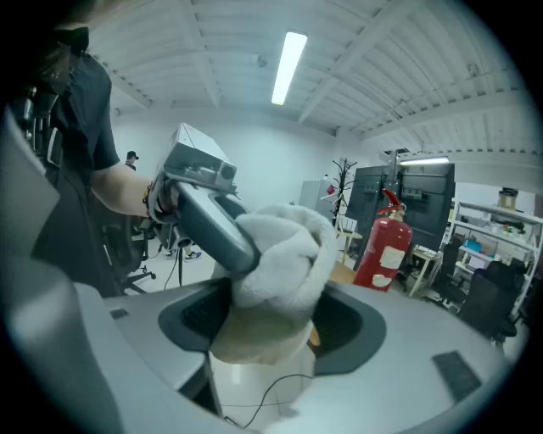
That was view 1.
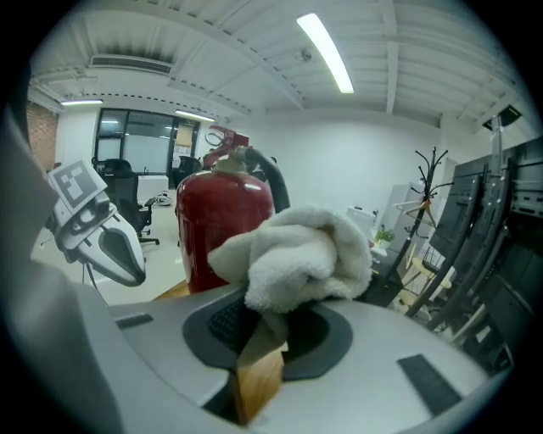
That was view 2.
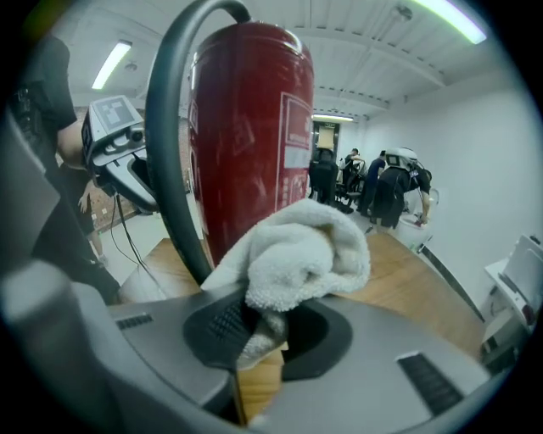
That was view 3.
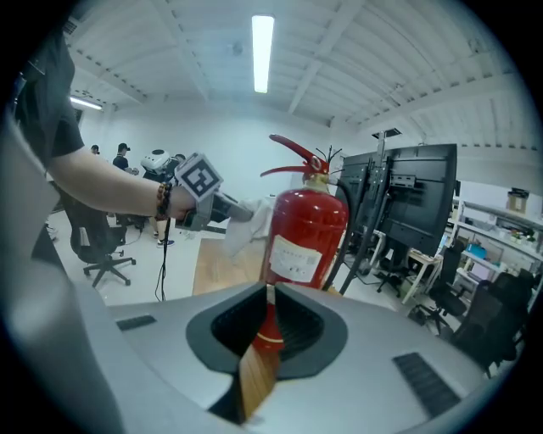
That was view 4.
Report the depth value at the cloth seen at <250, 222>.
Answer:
1.0 feet
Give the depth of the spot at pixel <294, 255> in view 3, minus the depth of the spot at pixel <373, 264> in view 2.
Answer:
-3.7 feet
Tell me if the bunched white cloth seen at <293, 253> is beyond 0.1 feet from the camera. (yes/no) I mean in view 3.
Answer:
Yes
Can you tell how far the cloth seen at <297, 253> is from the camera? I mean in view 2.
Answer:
0.2 feet
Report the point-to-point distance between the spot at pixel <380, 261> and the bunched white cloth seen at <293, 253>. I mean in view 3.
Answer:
1.5 feet
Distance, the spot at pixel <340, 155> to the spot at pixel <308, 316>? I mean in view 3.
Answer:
16.8 feet
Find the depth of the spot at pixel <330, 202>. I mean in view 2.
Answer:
7.0 feet
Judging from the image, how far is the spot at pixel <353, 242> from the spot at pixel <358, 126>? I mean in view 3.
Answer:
16.3 feet
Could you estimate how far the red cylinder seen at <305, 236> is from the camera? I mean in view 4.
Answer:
0.5 feet
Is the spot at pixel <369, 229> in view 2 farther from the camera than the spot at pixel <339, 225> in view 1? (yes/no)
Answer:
No
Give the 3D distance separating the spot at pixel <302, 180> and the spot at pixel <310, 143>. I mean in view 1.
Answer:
2.6 feet
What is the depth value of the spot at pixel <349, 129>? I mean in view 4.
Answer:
7.1 feet
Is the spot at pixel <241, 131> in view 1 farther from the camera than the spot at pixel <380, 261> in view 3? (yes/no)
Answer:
Yes
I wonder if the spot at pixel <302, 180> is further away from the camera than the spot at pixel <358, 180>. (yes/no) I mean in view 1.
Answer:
Yes
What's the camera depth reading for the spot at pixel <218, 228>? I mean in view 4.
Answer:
8.3 feet
